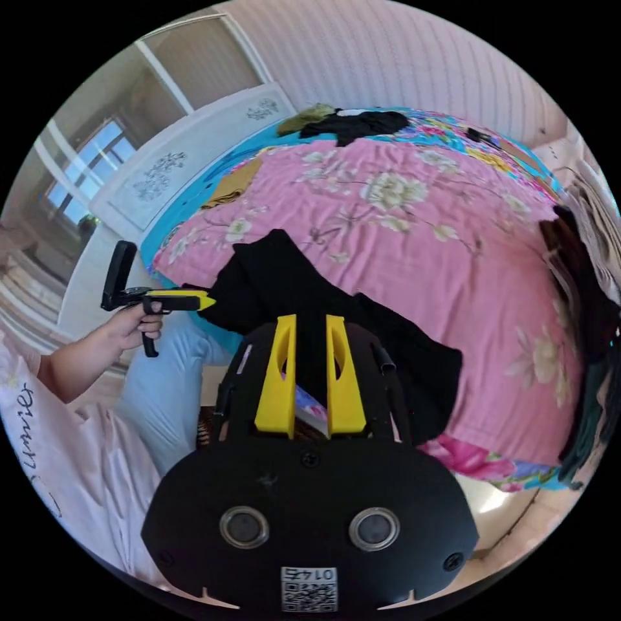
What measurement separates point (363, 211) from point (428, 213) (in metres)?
0.15

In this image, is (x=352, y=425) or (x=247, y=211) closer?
(x=352, y=425)

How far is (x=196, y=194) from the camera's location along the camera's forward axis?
82.6cm

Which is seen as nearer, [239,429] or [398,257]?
[239,429]

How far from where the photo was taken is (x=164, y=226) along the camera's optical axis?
785 mm

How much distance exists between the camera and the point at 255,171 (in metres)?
0.63

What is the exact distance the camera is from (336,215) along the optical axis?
0.38 meters

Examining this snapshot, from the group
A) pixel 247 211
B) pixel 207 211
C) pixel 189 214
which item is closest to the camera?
pixel 247 211

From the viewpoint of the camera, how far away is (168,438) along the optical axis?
0.767 feet

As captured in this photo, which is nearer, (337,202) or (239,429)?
(239,429)

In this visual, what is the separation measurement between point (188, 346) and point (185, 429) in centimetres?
22.5

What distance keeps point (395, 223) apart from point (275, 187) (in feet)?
1.41

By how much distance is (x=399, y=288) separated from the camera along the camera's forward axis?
0.889 feet

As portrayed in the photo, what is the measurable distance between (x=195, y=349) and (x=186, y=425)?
8.67 inches

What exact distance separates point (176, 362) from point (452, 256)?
64.1 cm

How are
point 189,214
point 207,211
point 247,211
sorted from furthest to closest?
point 189,214, point 207,211, point 247,211

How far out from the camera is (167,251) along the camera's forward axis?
600mm

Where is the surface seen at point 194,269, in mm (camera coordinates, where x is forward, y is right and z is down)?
(478, -364, -151)

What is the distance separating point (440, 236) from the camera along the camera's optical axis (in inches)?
10.84

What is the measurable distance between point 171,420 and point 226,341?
0.22 m

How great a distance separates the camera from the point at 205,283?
0.44 meters

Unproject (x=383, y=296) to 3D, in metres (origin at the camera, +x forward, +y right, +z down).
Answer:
(0.275, 0.113, -0.035)

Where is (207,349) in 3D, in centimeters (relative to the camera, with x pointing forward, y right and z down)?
(51.7, -33.6, 9.9)
